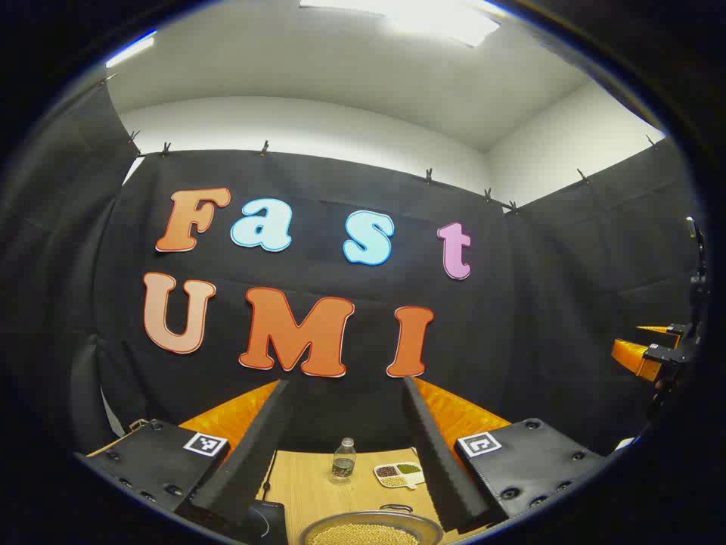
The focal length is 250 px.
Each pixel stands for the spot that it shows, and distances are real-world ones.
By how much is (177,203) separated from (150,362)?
22.11 inches

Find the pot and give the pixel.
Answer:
[371,530]

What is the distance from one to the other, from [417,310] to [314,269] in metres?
0.319

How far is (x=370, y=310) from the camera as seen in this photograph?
63.8 centimetres

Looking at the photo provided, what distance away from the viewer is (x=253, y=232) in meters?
0.612

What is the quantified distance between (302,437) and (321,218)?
721mm

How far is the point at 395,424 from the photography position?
1.908 ft

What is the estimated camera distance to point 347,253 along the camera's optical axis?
67.1cm

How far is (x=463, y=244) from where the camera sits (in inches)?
29.30

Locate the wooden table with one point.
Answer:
[314,484]

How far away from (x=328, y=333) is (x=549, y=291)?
2.305 feet

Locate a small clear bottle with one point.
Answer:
[342, 459]

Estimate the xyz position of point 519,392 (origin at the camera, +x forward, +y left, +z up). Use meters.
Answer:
(0.587, -0.545, -0.455)

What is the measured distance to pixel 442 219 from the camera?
767 millimetres

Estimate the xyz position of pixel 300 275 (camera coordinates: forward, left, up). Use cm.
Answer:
(61.3, 16.3, -1.0)

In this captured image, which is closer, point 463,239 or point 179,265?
point 179,265

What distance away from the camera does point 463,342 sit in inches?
26.41

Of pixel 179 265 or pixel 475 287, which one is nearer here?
pixel 179 265

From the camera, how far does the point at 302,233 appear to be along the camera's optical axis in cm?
64.6
